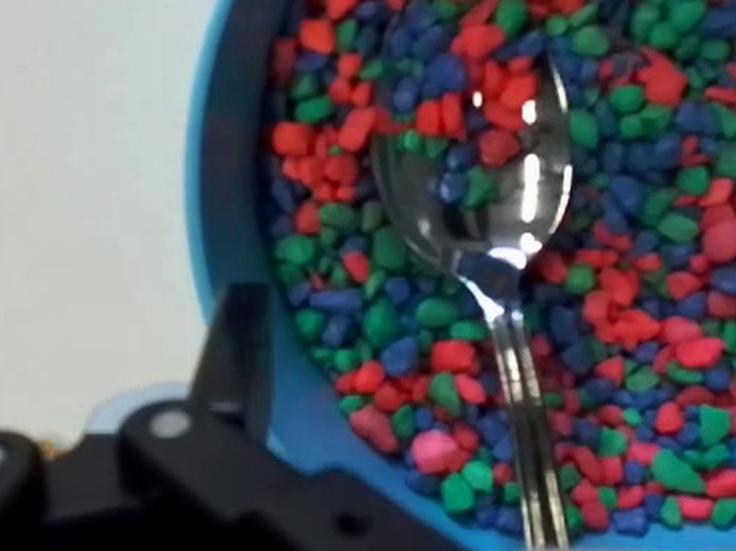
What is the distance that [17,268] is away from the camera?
0.786ft

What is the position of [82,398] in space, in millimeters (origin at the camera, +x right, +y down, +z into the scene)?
(-67, 29, 246)

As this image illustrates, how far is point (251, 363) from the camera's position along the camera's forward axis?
0.136m

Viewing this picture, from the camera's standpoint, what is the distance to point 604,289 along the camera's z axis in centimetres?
23.0

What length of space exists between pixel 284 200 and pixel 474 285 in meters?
0.042

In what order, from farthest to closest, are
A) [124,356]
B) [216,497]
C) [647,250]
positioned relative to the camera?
[124,356]
[647,250]
[216,497]

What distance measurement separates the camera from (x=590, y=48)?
20.9 centimetres

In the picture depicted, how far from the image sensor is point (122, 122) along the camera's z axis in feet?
0.778

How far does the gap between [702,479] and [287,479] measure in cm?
14.7

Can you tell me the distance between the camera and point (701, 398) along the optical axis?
0.225 metres

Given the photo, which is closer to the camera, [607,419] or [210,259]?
[210,259]

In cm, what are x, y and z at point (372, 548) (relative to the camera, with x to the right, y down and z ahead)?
(0.0, 2.3, 8.9)

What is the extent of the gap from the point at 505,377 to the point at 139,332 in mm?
92

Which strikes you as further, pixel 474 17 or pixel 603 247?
pixel 603 247

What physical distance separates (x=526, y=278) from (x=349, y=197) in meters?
0.044

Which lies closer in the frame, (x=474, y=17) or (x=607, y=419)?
(x=474, y=17)

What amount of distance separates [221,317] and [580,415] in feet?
0.373

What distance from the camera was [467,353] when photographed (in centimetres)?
21.3

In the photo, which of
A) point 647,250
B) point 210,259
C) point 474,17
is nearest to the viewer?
point 210,259

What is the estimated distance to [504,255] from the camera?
8.33 inches

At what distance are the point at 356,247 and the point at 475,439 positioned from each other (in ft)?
0.153

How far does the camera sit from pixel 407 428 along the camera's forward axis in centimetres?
21.0

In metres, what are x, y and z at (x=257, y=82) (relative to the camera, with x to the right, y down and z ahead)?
(-0.021, -0.036, 0.192)
